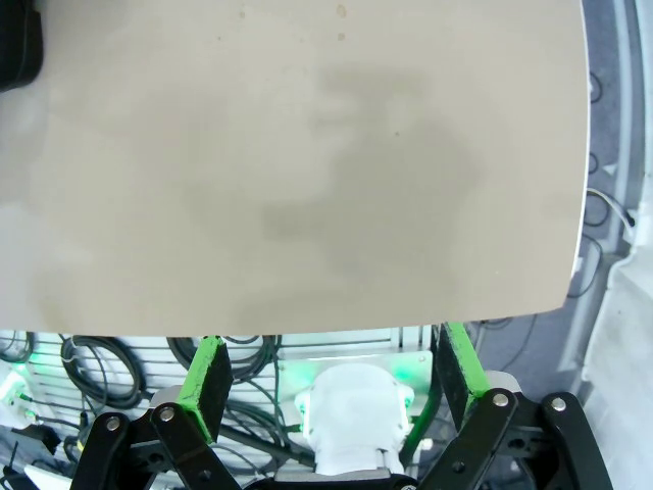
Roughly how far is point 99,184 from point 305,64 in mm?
219

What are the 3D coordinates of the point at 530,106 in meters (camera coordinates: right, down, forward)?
(0.172, -0.127, 0.265)

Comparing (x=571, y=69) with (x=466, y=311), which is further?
(x=466, y=311)

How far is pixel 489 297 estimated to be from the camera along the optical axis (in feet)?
1.102

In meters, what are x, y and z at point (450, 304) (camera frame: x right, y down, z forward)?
(0.117, 0.047, 0.340)

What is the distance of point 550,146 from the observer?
0.277m

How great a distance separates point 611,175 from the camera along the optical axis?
1115 millimetres

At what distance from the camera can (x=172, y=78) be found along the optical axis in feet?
0.869

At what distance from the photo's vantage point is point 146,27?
0.246 m

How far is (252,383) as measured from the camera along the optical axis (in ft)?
1.871

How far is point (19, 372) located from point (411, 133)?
896 mm

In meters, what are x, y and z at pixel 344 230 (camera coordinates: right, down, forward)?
(0.014, -0.022, 0.314)

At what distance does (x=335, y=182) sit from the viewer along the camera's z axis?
0.978ft

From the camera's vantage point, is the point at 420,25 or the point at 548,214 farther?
the point at 548,214

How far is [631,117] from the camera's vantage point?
3.320ft

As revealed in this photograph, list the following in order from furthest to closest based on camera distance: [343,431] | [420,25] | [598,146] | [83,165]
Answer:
[598,146] > [343,431] > [83,165] > [420,25]

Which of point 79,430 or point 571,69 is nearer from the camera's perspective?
point 571,69

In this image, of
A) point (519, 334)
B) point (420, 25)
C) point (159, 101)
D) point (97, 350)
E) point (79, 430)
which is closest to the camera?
point (420, 25)

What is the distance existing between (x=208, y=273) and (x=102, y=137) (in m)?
0.165

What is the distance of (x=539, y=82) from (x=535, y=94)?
0.012 metres

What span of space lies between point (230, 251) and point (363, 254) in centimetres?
11.9

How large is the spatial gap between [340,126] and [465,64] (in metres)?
0.116

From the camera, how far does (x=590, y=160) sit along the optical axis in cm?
110.7
